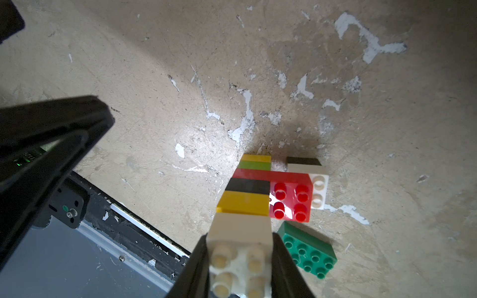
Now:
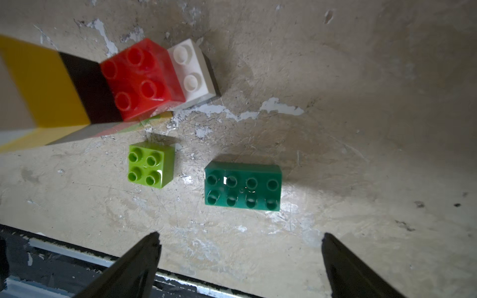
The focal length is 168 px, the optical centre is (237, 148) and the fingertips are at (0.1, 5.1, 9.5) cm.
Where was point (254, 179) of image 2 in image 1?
[318, 257]
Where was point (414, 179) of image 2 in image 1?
[415, 293]
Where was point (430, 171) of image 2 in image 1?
[428, 293]
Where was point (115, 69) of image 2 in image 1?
[284, 196]
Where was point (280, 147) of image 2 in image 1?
[339, 236]
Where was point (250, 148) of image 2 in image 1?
[317, 226]
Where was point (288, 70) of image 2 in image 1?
[373, 195]
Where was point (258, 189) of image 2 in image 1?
[316, 262]
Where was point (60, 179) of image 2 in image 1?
[158, 178]
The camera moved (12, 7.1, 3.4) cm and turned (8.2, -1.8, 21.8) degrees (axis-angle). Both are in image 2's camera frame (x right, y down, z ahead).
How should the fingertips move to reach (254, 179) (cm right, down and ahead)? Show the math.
In image 1: (318, 257)
Lens distortion: small
With the camera's turn undone = (318, 257) rotated by (-8.2, 1.8, -21.8) degrees = (377, 251)
Disparity in x = 377 − 254 = 123 px
Pixels from centre = 377 − 237 = 140 px
Depth = (focal length × move right − pixels from centre × move ahead) / disparity = (168 × 12 − 140 × 3.4) / 123 = (2016 − 476) / 123 = 1540 / 123 = 12.5 cm
Right of the camera = (x − centre x) × depth / focal length = (254 − 237) × 12.5 / 168 = 1.3 cm
Down from the camera = (y − centre y) × depth / focal length = (179 − 148) × 12.5 / 168 = 2.3 cm
Offset = (right, down, depth) − fingertips = (1.3, 2.3, 12.5) − (0.1, 5.1, 9.5) = (1.2, -2.8, 3.0) cm
Is that point where the fingertips would close? no
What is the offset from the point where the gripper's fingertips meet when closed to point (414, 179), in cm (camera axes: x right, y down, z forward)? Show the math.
In image 1: (415, 293)
Lens distortion: small, but non-square pixels can throw off triangulation
Depth by eye ≈ 13.9 cm
Right of the camera = (x − centre x) × depth / focal length = (414 − 237) × 13.9 / 168 = 14.6 cm
Down from the camera = (y − centre y) × depth / focal length = (179 − 148) × 13.9 / 168 = 2.6 cm
Offset = (right, down, depth) − fingertips = (14.6, 2.6, 13.9) − (0.1, 5.1, 9.5) = (14.5, -2.5, 4.4) cm
Is that point where the fingertips would close? no
